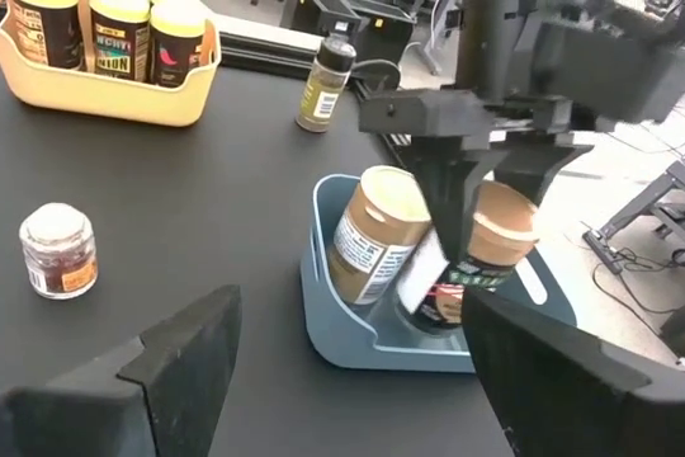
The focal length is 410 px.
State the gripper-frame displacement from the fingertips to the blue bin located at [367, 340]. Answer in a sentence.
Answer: Getting the fingertips onto the blue bin requires moving 1.0 inches right, 4.1 inches down and 4.9 inches forward.
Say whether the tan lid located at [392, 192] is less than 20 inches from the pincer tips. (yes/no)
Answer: yes
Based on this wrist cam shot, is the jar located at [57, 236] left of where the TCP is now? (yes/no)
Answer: yes
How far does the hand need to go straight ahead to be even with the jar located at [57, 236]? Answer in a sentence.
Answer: In the pointing direction, the distance still to close between the jaws and the jar located at [57, 236] is 5.2 inches.
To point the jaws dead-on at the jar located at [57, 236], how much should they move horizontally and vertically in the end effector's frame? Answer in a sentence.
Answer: The in-plane displacement from the gripper axis to the jar located at [57, 236] amounts to 6.4 inches left and 1.3 inches down.
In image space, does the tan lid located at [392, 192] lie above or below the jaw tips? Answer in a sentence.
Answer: In the picture, the tan lid located at [392, 192] is above the jaw tips.
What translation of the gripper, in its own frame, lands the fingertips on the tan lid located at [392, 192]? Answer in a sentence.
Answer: In the end effector's own frame, reaching the tan lid located at [392, 192] takes a move of 1.8 inches right, 0.8 inches down and 7.1 inches forward.
